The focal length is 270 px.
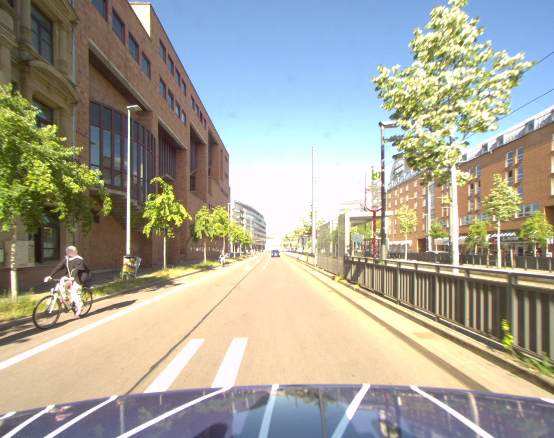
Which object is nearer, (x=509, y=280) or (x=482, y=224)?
(x=509, y=280)

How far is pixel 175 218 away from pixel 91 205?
786 cm

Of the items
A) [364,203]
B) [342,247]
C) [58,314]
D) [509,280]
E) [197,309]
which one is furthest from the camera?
[509,280]

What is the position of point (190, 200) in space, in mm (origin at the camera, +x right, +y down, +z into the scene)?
(-10067, -2059, 31766)

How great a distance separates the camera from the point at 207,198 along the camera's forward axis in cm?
3957

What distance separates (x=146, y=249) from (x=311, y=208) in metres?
14.8

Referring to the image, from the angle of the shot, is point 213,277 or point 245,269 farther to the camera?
point 245,269

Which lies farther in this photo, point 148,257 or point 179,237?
point 179,237

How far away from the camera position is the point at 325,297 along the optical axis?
29.2 ft

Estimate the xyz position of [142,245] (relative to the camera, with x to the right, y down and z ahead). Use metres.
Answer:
(-10.98, 2.18, 21.78)

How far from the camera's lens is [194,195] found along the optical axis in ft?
109

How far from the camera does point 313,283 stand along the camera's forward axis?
1241 centimetres

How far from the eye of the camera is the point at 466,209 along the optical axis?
163 feet

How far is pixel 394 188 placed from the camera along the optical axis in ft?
264

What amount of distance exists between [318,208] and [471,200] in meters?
41.1

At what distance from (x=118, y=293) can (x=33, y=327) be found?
5057mm

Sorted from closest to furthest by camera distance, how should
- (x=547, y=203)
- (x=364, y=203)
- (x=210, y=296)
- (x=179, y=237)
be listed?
(x=364, y=203), (x=210, y=296), (x=179, y=237), (x=547, y=203)

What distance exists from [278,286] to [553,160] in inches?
1672

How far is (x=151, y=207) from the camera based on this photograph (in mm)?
16317

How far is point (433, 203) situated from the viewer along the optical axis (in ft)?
201

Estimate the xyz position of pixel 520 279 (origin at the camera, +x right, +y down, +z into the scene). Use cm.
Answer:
(1148, 286, 1246)

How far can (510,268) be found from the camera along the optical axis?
16.3 m

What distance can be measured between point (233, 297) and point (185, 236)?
22.7 meters
